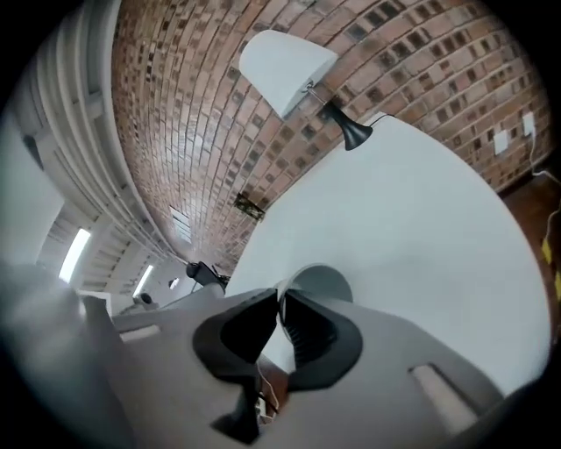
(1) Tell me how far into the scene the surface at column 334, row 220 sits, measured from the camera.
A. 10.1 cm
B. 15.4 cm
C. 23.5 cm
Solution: C.
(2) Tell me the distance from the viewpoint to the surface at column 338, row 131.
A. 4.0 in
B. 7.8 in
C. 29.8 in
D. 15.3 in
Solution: D.
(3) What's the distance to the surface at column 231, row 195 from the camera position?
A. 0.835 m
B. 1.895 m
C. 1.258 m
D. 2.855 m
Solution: A.
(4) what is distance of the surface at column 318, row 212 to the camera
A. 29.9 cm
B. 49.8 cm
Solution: A.
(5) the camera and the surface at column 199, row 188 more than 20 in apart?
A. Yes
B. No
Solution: A.
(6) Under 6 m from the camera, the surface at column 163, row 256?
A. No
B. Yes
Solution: B.
